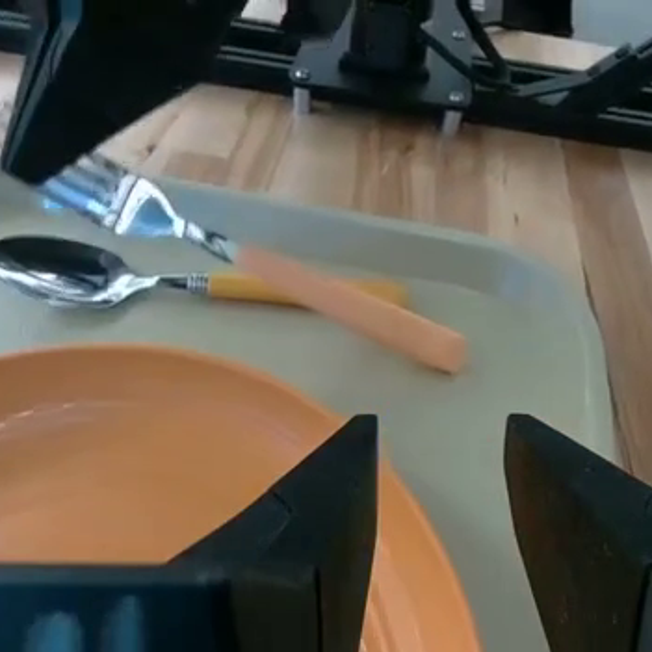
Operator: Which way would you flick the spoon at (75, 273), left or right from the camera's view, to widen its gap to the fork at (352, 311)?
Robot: left
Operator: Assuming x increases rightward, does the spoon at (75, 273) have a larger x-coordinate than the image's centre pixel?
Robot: no
